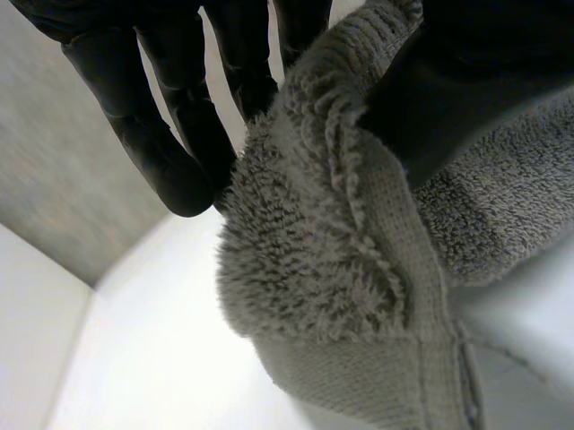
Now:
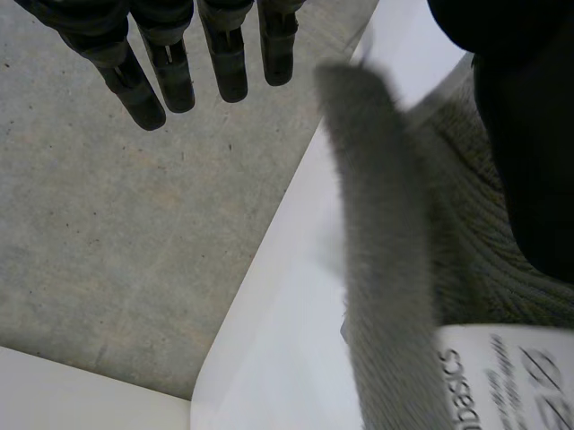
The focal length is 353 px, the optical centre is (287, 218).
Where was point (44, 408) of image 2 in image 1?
out of view
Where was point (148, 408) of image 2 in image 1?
[61, 280]
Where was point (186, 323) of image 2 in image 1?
[113, 231]
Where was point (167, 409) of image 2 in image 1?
[75, 287]
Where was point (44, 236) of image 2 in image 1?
[24, 121]
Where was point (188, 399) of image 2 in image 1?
[92, 288]
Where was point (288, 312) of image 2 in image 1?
[192, 239]
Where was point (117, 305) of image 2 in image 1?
[63, 197]
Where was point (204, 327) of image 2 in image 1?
[126, 239]
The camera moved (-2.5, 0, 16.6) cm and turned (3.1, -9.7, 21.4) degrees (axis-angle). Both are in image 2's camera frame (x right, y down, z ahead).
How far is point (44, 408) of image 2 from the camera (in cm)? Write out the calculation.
In image 1: out of view, so can't triangulate
Depth by eye ≈ 38.9 cm
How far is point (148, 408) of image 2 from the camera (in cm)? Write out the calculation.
In image 1: (61, 280)
Lens distortion: small
Without the rotation = (61, 280) rotated by (-3.1, 9.7, -21.4) degrees = (171, 357)
Shift in y = 357 − 408 = -51 px
Pixels from centre = 357 − 218 = 139 px
Depth = (focal length × move down − pixels from centre × move ahead) ÷ shift = (353 × 0 − 139 × 16.6) ÷ (-51) = (0 − 2307.4) ÷ (-51) = -2307.4 ÷ (-51) = 45.2 cm
